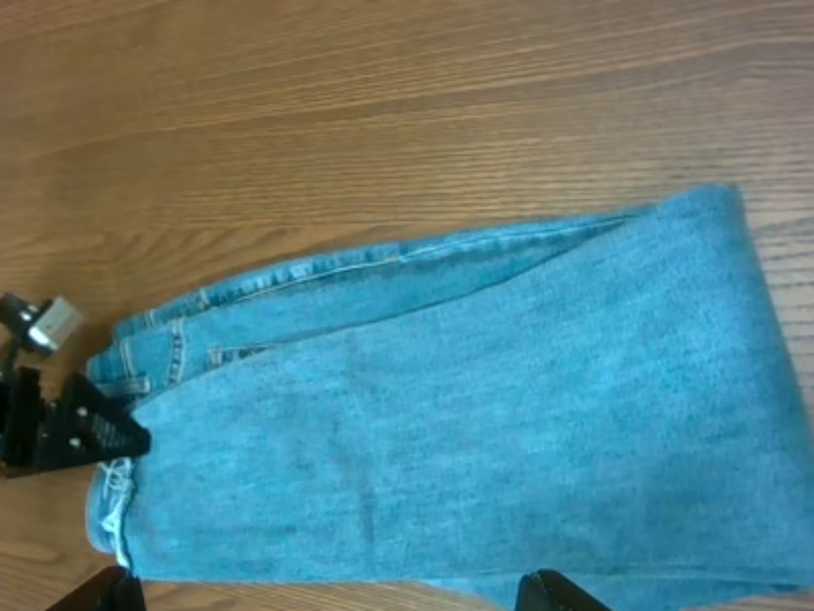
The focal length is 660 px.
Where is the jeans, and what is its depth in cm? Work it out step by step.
Position in the image: (461, 409)
Endpoints: (89, 510), (796, 385)
Apparent size = sqrt((796 - 89)**2 + (510 - 385)**2) = 718 px
True size ~ 45.2 cm
Depth = focal length * true size / apparent size = 660 * 45.2 / 718 = 41.5 cm
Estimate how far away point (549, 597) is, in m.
0.08
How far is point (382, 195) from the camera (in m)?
0.47
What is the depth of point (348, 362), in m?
0.44
